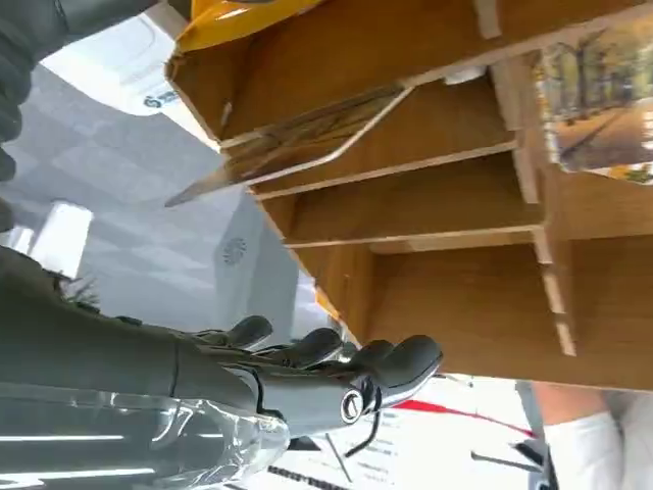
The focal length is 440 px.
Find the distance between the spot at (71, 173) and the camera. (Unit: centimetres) 213.4 cm.
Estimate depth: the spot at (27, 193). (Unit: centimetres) 243.1 cm.
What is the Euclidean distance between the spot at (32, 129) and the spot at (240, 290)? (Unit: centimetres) 127.1 cm.
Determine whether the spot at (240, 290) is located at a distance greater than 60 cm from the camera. Yes.
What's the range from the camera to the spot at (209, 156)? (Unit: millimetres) 1837 mm.
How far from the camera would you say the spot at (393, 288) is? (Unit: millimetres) 231 mm.
